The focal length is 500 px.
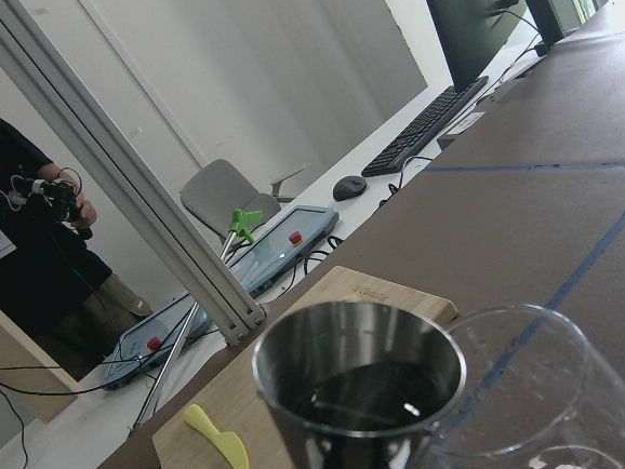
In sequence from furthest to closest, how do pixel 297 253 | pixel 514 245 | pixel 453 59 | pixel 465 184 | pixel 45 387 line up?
pixel 45 387 > pixel 297 253 > pixel 453 59 > pixel 465 184 > pixel 514 245

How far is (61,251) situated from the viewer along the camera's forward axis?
1518 mm

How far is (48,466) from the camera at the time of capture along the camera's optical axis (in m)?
0.993

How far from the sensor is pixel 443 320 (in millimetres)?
497

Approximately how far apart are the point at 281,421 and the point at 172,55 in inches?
100.65

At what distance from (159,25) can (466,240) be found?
2296 millimetres

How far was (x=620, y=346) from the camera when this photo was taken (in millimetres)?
373

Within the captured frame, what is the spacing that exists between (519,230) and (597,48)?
1.666 ft

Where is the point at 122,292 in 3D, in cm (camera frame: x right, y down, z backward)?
(-61.8, 18.9, -163.6)

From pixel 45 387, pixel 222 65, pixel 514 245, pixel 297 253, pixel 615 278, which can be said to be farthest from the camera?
pixel 222 65

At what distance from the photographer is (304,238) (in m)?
1.109

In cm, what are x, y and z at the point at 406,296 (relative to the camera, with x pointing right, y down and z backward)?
(10.2, 6.8, -54.9)

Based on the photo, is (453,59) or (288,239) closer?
(453,59)

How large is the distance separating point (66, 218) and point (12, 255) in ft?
1.180

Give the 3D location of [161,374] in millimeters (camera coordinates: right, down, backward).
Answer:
(-286, 266, -949)

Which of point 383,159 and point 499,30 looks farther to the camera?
point 383,159

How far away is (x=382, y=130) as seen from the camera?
1584mm

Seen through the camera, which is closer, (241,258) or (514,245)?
(514,245)

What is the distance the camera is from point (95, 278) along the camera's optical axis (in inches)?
61.81

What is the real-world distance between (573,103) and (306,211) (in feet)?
2.187

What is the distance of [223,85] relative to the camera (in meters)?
2.610

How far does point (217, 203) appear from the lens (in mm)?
2101

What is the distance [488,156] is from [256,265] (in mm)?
582
